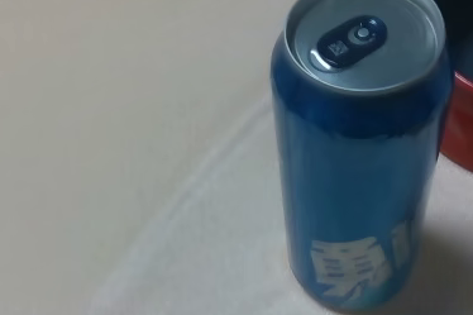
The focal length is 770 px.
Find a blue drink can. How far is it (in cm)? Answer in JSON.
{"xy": [362, 74], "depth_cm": 25.5}
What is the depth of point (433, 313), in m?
0.384
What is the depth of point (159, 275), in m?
0.405
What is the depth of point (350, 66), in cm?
25.7
